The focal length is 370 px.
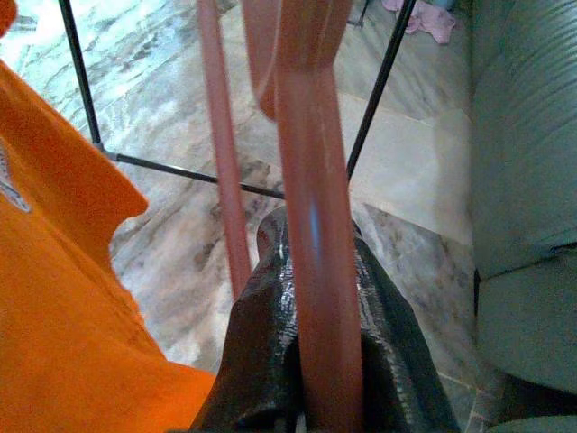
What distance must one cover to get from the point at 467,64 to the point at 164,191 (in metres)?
0.931

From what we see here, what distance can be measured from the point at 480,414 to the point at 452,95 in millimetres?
794

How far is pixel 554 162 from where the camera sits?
20.14 inches

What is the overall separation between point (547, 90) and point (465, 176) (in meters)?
0.398

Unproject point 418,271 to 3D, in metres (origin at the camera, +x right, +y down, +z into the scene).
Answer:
(0.300, 0.136, 0.841)

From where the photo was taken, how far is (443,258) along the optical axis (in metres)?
0.858

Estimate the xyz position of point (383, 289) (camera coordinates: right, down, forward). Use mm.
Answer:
(17, 14, 66)

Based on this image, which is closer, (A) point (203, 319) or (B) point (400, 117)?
(A) point (203, 319)

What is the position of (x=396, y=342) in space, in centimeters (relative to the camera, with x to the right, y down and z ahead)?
(1.7, 2.0, 5.7)

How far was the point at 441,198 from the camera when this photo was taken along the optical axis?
35.90 inches

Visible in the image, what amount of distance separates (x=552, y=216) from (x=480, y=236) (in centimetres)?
23.8

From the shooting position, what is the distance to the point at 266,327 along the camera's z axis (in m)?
0.060

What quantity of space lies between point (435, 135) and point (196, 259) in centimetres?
68.8

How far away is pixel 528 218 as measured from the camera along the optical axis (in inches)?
21.03

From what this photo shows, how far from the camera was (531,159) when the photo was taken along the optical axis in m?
0.555

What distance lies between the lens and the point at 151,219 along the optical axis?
2.650 feet

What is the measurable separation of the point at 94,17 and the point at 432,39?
0.971 metres

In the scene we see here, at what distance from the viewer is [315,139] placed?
57 millimetres

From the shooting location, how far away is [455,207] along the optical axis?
0.903 meters

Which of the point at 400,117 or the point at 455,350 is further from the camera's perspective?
the point at 400,117

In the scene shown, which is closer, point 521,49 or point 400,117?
point 521,49
